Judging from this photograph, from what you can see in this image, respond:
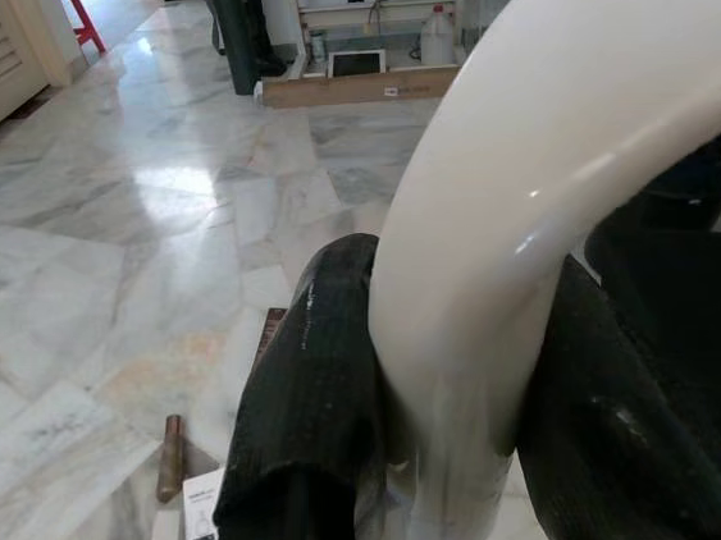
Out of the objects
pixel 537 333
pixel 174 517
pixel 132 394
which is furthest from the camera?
pixel 132 394

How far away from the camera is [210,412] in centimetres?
101.1

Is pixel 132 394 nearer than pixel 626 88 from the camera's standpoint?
No

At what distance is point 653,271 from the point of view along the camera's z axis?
85.3 centimetres

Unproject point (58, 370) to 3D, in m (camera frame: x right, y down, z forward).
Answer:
(-0.659, 0.219, 1.134)

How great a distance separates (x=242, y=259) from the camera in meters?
1.365

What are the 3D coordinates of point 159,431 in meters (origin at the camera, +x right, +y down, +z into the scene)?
(-0.384, 0.309, 0.991)

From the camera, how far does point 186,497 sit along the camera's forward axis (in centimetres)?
85.3

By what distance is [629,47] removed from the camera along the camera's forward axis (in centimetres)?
7.1

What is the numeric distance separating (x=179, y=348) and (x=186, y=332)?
4.8 cm

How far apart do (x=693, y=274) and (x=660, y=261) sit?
5.3 centimetres

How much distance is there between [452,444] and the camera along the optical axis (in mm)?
70

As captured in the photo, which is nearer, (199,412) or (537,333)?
(537,333)

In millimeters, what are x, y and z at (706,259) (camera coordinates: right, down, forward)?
(589, -18, 868)

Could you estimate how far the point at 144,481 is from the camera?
91.8 cm

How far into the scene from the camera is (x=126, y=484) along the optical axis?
3.011 feet

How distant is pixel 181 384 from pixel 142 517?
0.877ft

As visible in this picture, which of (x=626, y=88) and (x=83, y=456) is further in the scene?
(x=83, y=456)

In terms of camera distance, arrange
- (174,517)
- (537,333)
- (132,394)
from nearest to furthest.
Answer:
(537,333) < (174,517) < (132,394)

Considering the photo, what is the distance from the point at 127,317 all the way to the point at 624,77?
1317mm

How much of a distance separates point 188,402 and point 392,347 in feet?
3.490

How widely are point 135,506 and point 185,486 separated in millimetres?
102

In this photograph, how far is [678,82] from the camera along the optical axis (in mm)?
68
